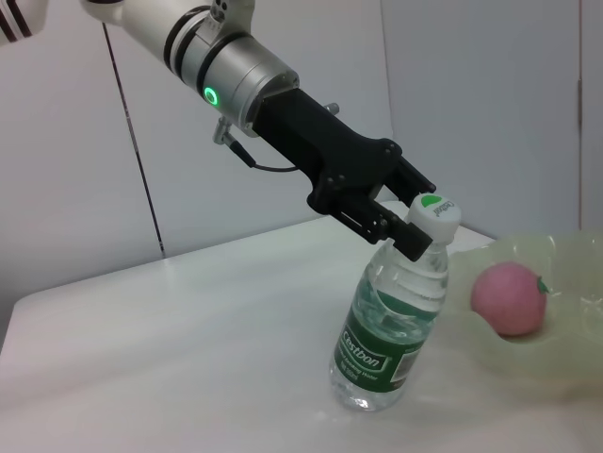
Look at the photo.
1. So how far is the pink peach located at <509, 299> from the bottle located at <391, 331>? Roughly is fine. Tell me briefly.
Roughly 143mm.
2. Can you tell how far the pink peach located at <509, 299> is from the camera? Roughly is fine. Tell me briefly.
Close to 493mm.
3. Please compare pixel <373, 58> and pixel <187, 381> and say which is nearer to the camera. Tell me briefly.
I'd say pixel <187, 381>.
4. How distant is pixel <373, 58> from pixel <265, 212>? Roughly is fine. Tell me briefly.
~294mm
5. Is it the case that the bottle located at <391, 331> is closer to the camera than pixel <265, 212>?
yes
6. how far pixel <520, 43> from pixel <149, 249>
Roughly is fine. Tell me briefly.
I'd say 575mm.
